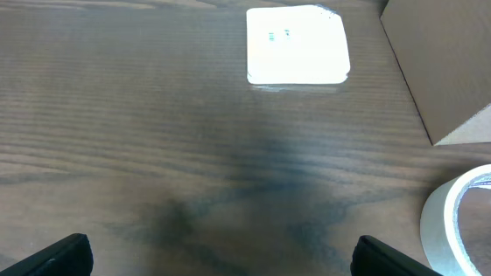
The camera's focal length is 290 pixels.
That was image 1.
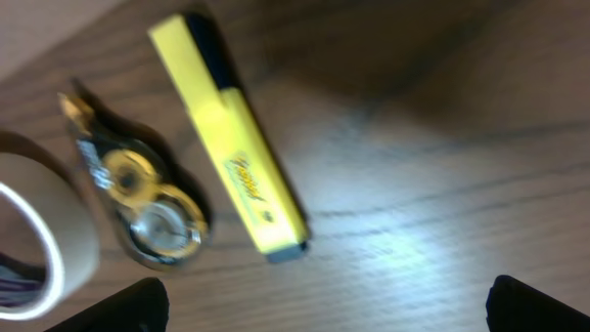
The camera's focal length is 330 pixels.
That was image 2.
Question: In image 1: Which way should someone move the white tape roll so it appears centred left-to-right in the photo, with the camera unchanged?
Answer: left

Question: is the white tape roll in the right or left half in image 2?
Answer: left

